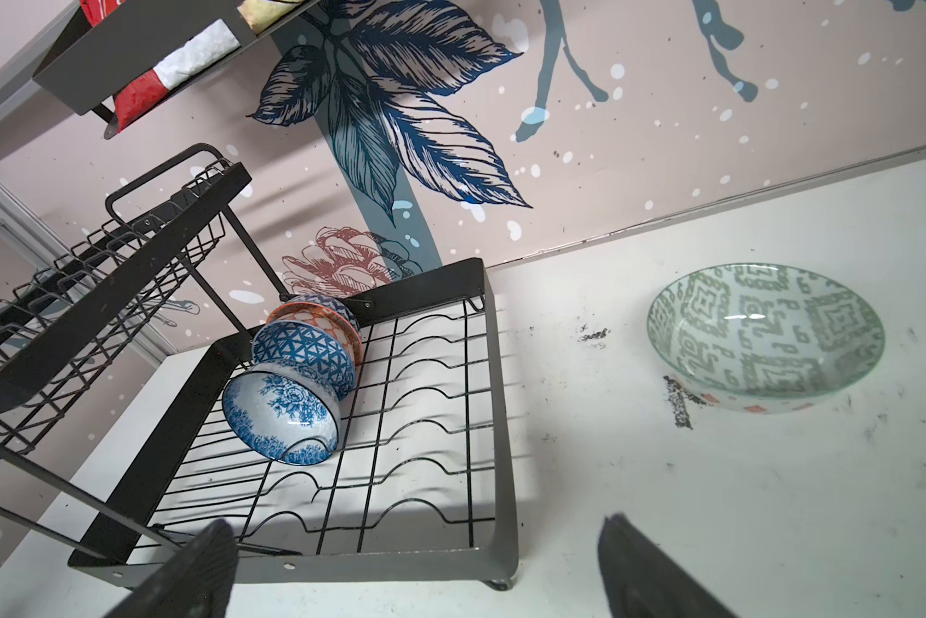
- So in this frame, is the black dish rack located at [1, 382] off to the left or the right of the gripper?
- Left.
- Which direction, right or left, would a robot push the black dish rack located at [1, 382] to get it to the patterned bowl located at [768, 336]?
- Right.
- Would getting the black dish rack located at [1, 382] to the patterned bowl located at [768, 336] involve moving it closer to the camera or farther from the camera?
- Farther.
